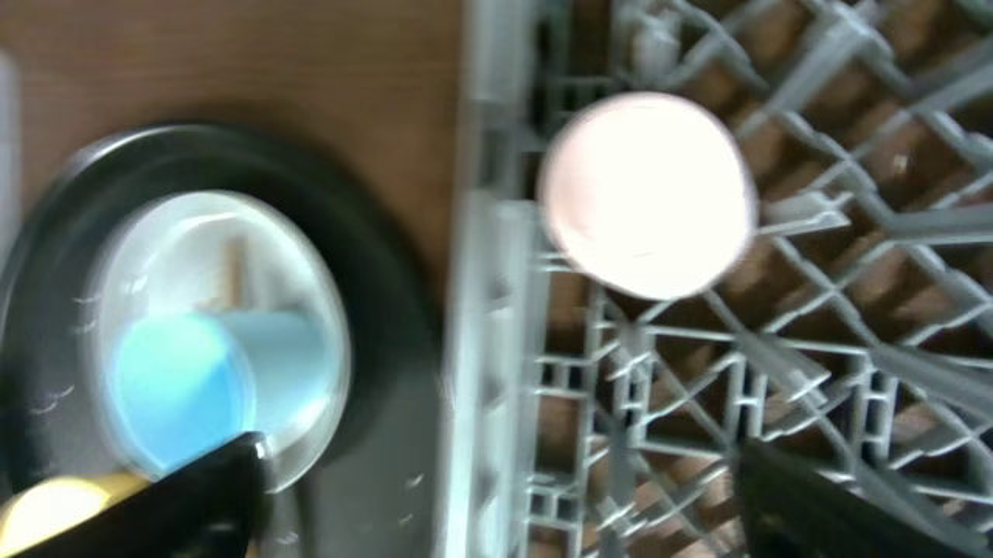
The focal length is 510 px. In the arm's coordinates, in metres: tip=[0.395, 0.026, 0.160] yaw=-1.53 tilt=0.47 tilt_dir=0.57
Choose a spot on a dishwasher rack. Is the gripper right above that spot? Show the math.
Dishwasher rack: pixel (773, 358)
Going straight down, the gripper lands at: (575, 336)
Error right in the picture: about 0.074 m
Error up in the picture: about 0.005 m, after correcting for the viewing angle (in raw pixels, the point is below the landing spot)
Picture right, in the arm's axes = (cos(yaw), sin(yaw)) = (cos(-1.53), sin(-1.53)) = (0.041, -0.999)
Picture up, in the arm's axes = (-sin(yaw), cos(yaw)) = (0.999, 0.041)
Move = error right * picture right + error up * picture up = 0.074 * (0.041, -0.999) + 0.005 * (0.999, 0.041) = (0.008, -0.074) m
New position = tip + move = (0.395, 0.026) + (0.008, -0.074) = (0.403, -0.048) m
Length of the move = sqrt(0.008^2 + (-0.074)^2) = 0.074 m
Lined up (within 0.02 m)? 0.074 >= 0.02, so no
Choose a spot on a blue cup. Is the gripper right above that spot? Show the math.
Blue cup: pixel (214, 374)
Going straight down, the gripper lands at: (575, 336)
Error right in the picture: about -0.155 m
Error up in the picture: about -0.014 m
Picture right, in the arm's axes = (cos(yaw), sin(yaw)) = (cos(-1.53), sin(-1.53)) = (0.041, -0.999)
Picture up, in the arm's axes = (-sin(yaw), cos(yaw)) = (0.999, 0.041)
Move = error right * picture right + error up * picture up = -0.155 * (0.041, -0.999) + (-0.014) * (0.999, 0.041) = (-0.020, 0.154) m
New position = tip + move = (0.395, 0.026) + (-0.020, 0.154) = (0.375, 0.180) m
Length of the move = sqrt((-0.020)^2 + 0.154^2) = 0.155 m
Lined up (within 0.02 m)? 0.155 >= 0.02, so no
